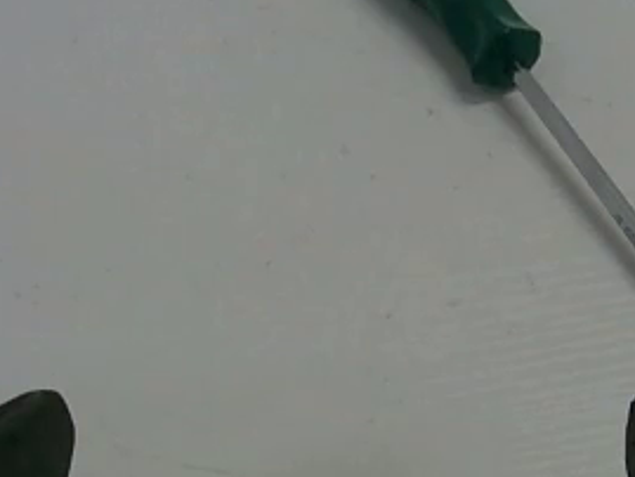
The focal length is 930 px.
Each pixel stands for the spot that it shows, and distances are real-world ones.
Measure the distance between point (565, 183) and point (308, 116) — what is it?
0.276ft

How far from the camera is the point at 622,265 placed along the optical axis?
0.824 ft

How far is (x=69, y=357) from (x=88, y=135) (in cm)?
8.3

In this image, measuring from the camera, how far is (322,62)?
31.4cm

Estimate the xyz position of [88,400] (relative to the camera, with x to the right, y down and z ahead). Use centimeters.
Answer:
(-6.0, 4.3, 24.5)

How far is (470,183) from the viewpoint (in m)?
0.275

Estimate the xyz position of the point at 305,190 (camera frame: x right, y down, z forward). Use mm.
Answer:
(-3, -14, 281)

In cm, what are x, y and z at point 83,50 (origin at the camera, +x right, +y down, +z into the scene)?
(-8.0, -6.4, 33.0)

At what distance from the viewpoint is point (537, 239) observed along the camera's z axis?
260 millimetres

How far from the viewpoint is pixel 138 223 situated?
28.0cm

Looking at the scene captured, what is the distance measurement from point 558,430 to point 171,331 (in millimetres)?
107

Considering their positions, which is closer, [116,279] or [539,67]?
[116,279]

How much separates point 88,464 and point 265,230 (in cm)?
8.3

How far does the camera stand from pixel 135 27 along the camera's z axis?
1.100ft

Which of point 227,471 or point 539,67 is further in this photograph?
point 539,67

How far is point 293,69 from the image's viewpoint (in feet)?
1.029

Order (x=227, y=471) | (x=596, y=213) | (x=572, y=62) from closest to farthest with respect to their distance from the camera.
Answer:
(x=227, y=471) < (x=596, y=213) < (x=572, y=62)

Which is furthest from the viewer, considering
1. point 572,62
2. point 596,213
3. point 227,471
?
point 572,62

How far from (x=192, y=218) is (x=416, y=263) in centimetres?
6.9

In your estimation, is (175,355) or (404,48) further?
(404,48)

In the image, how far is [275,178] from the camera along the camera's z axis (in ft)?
0.935

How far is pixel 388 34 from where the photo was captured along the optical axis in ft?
1.048

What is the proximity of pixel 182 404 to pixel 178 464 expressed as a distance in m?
0.017
